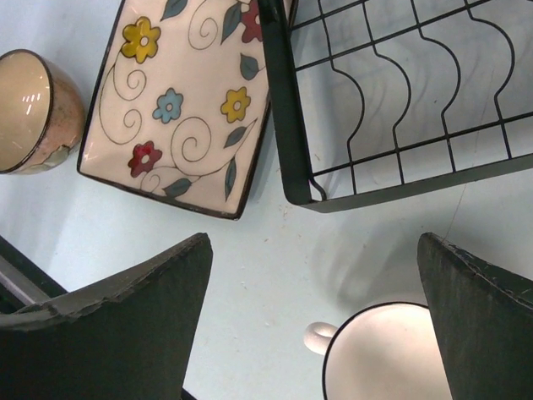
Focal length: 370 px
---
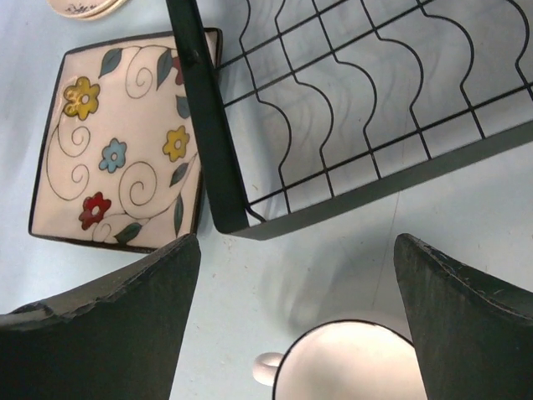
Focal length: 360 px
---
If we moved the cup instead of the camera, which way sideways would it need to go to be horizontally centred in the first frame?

right

